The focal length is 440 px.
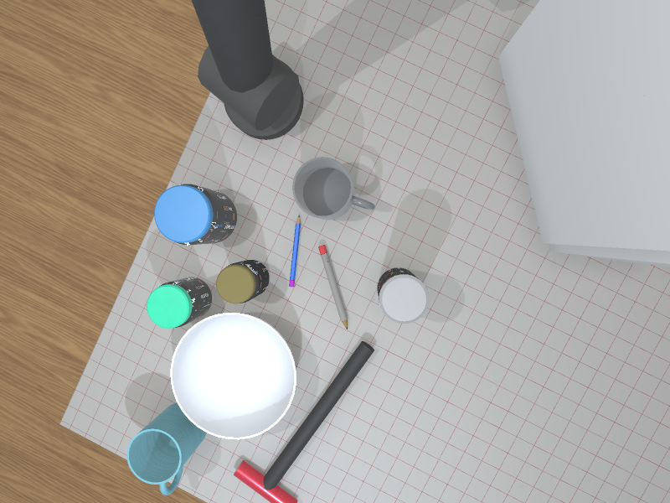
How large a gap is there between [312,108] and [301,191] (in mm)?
137

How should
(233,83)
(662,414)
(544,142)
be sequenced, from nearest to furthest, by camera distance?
(233,83) → (544,142) → (662,414)

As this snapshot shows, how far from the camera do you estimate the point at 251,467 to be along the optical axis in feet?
2.371

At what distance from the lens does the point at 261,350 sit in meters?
0.723

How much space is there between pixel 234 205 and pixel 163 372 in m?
0.305

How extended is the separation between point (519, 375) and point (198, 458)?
0.545 meters

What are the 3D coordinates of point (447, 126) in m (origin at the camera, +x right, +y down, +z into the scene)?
(0.176, -0.195, 0.690)

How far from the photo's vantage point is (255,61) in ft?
1.667

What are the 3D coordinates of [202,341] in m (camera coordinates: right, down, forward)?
(-0.212, 0.144, 0.707)

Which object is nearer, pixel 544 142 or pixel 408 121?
pixel 544 142

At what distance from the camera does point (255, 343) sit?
723mm

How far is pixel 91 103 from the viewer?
1376 mm

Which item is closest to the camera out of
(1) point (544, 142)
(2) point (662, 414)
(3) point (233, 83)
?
(3) point (233, 83)

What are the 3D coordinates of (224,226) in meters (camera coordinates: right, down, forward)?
(-0.166, -0.037, 0.660)

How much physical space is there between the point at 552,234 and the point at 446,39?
13.27 inches

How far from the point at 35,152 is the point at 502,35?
1401 mm

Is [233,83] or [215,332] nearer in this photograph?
[233,83]

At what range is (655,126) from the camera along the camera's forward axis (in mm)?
377

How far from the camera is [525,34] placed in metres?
0.572

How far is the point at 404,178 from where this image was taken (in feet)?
2.290

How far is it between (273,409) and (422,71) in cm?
57.6

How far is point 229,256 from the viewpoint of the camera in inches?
28.52
